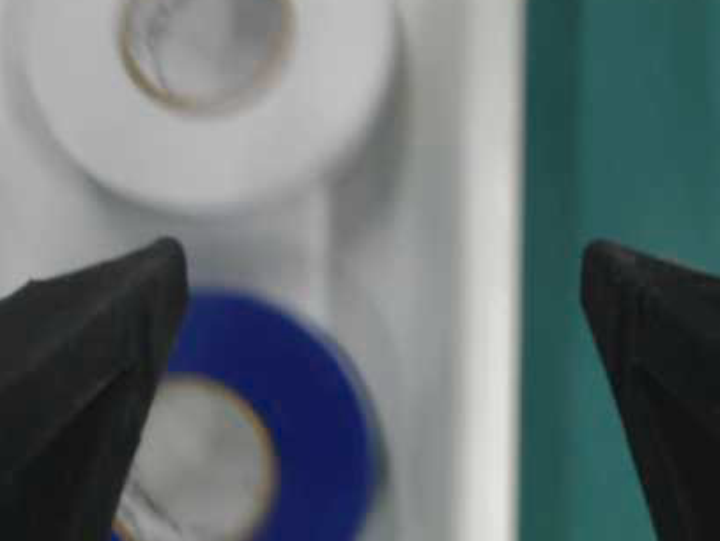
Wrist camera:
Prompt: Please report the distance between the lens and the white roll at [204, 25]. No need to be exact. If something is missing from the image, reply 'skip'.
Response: 9in.

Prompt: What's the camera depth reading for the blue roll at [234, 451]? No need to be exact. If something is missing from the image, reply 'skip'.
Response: 9in.

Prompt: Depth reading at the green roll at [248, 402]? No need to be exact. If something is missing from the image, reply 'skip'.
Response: skip

